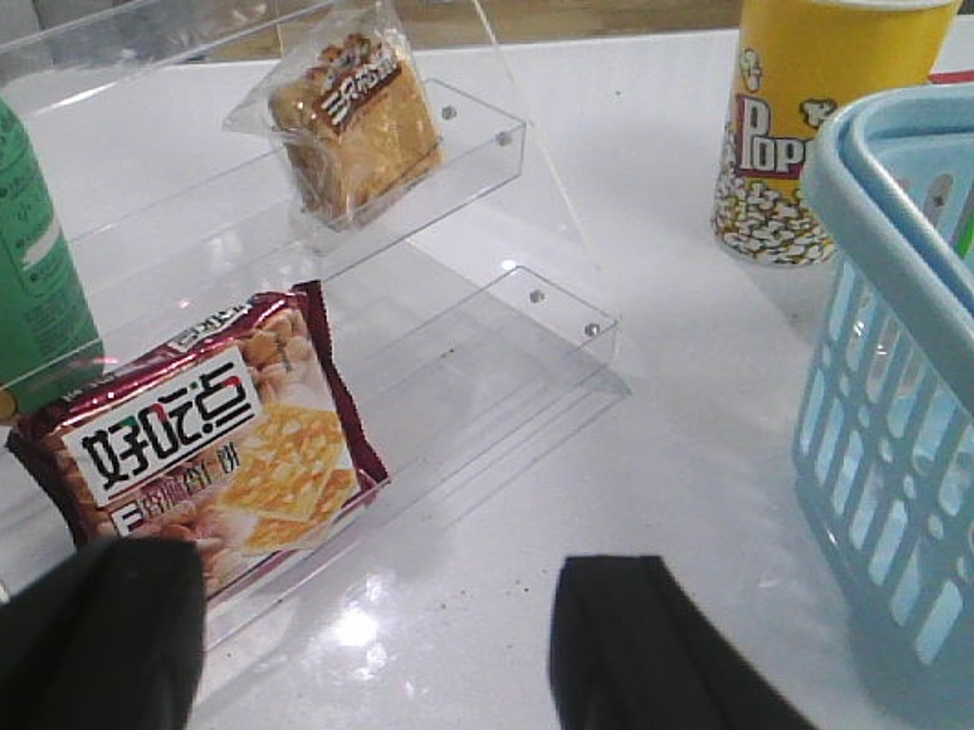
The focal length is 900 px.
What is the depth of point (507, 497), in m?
0.47
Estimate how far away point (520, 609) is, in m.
0.42
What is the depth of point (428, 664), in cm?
40.6
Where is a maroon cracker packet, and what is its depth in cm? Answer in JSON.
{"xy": [213, 450], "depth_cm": 38.2}
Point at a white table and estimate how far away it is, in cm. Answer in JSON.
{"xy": [424, 681], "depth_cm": 40.0}
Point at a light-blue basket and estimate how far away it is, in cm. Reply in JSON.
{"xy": [901, 461], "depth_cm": 35.0}
